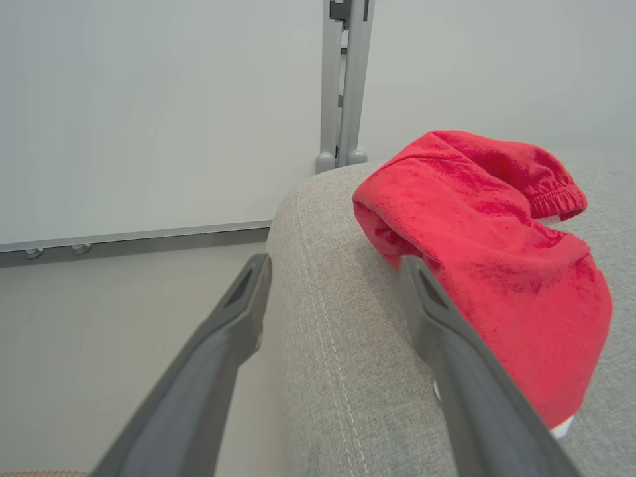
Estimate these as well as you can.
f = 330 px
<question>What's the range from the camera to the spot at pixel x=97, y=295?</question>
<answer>Around 659 millimeters.</answer>
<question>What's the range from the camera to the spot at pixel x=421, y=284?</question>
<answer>Around 96 millimeters.</answer>
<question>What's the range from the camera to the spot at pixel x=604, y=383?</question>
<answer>Around 173 millimeters.</answer>
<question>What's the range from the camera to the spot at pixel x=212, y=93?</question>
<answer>Around 551 millimeters.</answer>
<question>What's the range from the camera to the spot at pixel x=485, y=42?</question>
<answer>Around 575 millimeters.</answer>
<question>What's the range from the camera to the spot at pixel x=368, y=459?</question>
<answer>Around 175 millimeters.</answer>
